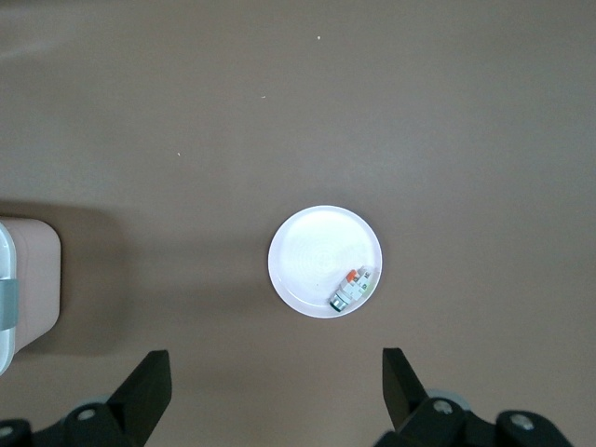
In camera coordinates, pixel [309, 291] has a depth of 60 cm.
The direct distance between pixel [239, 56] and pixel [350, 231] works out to 34 cm.
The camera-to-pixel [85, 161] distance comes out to 60 cm.
